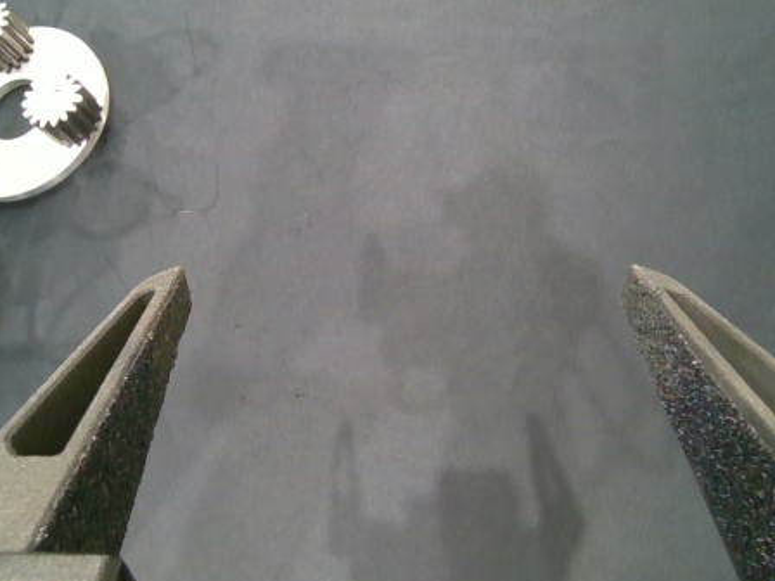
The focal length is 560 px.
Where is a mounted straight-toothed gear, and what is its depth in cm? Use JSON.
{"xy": [63, 109], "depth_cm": 34.5}
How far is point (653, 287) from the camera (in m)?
0.113
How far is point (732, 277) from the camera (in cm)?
28.8
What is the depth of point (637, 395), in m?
0.281
